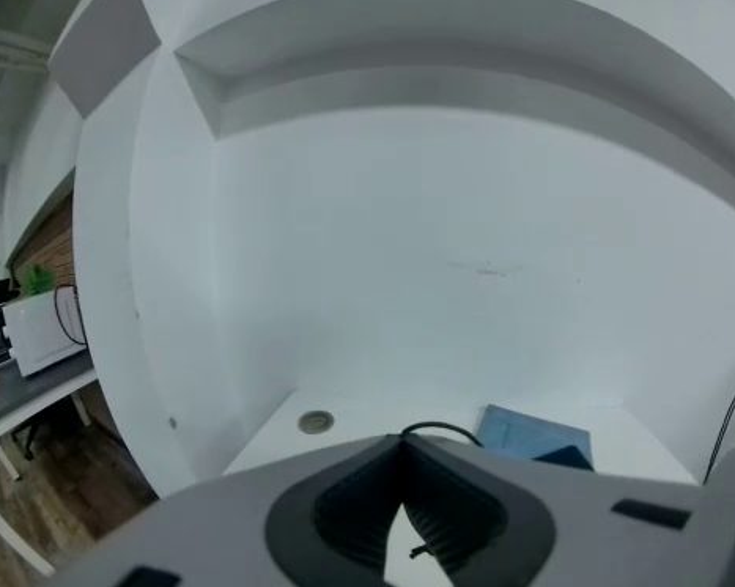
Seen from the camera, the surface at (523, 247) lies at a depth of 13.1 inches.
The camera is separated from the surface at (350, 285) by 16.4 inches.
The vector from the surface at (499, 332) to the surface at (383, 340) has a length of 8.2 inches.
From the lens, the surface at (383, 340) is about 16.6 inches away.
